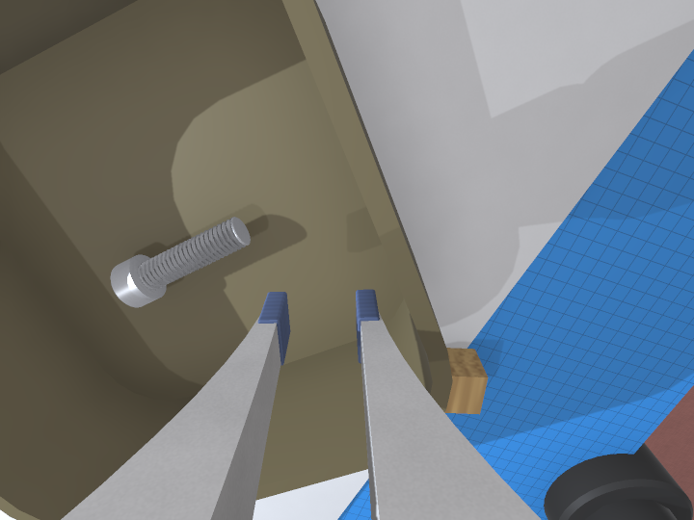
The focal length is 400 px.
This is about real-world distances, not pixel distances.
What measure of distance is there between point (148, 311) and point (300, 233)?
101mm

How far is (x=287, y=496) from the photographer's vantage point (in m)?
0.30

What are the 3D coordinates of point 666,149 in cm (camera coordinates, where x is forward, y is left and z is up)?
(19.7, -15.6, 5.4)

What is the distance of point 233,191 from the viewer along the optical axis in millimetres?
203

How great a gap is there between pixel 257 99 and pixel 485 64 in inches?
4.10

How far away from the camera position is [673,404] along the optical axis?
260mm

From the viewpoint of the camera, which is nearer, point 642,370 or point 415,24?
point 415,24

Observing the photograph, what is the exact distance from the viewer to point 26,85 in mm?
185

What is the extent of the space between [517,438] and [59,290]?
0.982 feet

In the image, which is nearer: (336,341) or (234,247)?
(234,247)

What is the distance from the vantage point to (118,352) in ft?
0.80

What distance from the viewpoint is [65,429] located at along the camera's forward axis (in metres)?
0.21

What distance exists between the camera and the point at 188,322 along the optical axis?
0.23m

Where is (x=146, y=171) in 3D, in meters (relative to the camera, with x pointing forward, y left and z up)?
(0.200, 0.099, 0.044)

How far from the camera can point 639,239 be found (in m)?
0.22

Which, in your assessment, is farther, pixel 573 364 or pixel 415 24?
pixel 573 364

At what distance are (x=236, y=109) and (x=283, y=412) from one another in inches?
5.90
